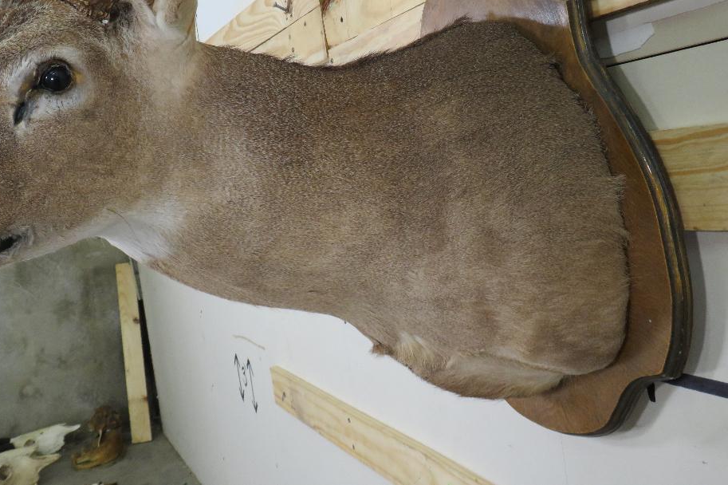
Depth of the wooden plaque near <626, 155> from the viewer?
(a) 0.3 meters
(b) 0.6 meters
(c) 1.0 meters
c
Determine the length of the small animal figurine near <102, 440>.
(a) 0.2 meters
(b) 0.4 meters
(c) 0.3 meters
a
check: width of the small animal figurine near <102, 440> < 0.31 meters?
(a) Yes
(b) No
a
